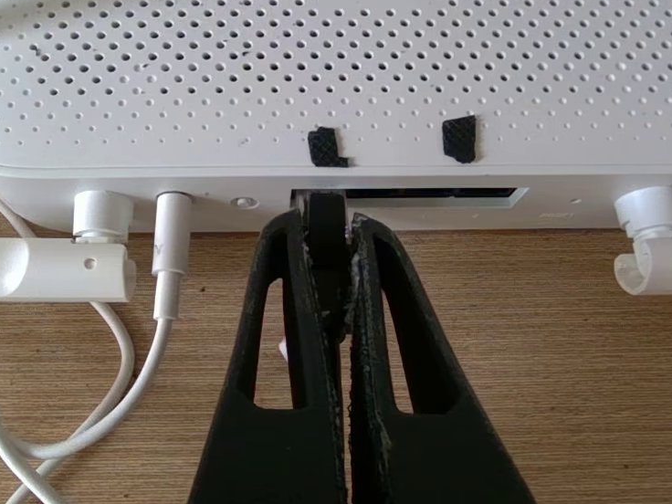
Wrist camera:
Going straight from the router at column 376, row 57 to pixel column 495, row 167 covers 1.5 in.
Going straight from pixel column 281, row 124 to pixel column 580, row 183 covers 2.7 in.
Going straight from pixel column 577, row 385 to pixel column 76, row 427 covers 4.9 in.
